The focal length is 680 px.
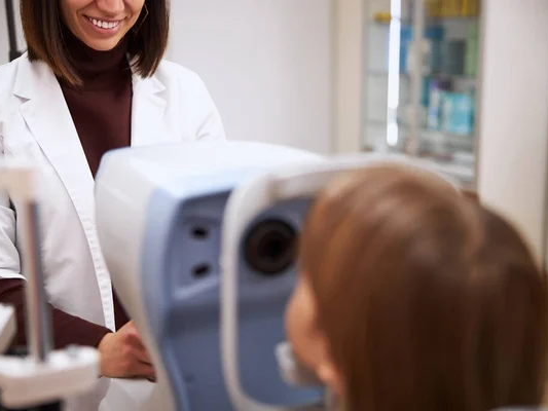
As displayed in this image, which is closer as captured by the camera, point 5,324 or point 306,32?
point 5,324

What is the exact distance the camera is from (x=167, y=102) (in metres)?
1.22

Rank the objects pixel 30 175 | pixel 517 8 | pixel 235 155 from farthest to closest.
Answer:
1. pixel 517 8
2. pixel 235 155
3. pixel 30 175

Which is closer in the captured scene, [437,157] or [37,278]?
[37,278]

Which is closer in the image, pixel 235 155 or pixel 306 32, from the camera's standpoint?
pixel 235 155

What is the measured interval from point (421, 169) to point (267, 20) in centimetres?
292

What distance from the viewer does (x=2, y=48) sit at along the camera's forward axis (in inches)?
96.2

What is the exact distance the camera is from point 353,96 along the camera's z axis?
12.0ft

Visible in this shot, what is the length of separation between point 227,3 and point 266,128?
65 centimetres

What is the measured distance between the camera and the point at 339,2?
363 centimetres

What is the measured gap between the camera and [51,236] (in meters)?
1.07

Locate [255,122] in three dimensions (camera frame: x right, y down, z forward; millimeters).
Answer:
(-93, -415, 3435)

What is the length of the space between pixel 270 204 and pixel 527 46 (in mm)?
2362

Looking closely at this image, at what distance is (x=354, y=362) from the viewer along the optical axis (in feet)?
1.67

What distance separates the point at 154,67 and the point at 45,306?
79 cm

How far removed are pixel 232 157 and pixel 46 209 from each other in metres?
0.51

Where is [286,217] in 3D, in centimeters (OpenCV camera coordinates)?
(1, 1, 63)

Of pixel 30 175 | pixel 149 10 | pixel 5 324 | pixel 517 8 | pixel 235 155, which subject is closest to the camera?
pixel 30 175

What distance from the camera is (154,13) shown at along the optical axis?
1225mm

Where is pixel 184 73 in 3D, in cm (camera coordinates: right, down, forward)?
(-17, -25, 129)

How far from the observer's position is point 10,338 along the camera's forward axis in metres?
0.60

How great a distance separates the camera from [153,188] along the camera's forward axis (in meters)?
0.62

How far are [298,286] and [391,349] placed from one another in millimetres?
128
